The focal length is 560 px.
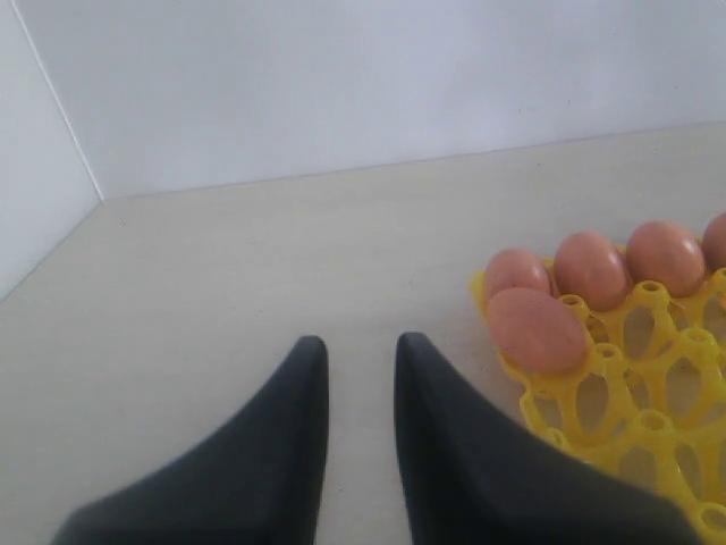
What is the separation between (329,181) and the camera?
2.262ft

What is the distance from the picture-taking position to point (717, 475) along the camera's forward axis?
0.873 ft

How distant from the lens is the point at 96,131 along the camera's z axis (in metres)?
0.703

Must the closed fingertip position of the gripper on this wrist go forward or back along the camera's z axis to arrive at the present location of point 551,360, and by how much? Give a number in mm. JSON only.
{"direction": "forward", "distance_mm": 190}

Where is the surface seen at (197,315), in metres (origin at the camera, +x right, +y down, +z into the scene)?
(-0.142, 0.059, 0.487)

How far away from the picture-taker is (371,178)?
0.673 meters

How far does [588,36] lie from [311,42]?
0.298 metres

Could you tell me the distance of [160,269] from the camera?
0.571 m

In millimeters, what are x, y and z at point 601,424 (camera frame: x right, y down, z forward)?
(128, 94, 299)

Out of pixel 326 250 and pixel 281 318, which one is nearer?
pixel 281 318

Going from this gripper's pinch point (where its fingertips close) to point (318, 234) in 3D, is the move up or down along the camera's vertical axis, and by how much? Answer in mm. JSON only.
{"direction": "up", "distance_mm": 45}

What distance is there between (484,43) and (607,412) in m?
0.439

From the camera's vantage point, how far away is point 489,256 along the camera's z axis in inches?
19.19

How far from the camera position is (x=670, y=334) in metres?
0.329

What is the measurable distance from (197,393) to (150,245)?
0.270 m

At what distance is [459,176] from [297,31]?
0.240 meters

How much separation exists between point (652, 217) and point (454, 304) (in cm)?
20.6

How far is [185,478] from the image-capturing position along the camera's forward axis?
6.3 centimetres

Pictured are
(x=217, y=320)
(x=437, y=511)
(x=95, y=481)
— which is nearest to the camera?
(x=437, y=511)

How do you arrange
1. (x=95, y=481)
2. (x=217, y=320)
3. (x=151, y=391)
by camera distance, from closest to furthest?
1. (x=95, y=481)
2. (x=151, y=391)
3. (x=217, y=320)

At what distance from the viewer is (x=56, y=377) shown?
45.0 centimetres

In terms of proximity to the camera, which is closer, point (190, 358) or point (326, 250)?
point (190, 358)

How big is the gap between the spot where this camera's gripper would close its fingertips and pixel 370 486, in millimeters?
218

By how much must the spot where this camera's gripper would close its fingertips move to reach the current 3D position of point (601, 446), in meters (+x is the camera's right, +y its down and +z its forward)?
(0.118, 0.067, 0.161)

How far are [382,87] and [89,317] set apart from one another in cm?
39.2

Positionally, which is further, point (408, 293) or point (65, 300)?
point (65, 300)

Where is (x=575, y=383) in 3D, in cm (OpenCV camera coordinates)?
(12.0, 7.6, 31.3)
